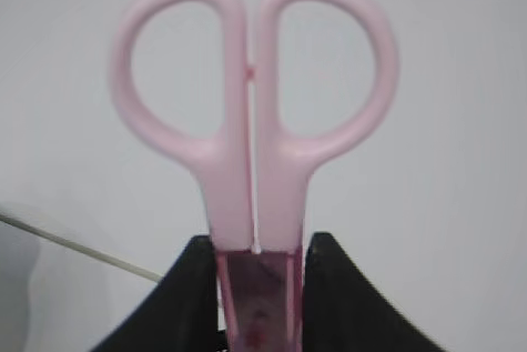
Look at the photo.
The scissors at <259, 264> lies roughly 0.4 in from the fingertips.
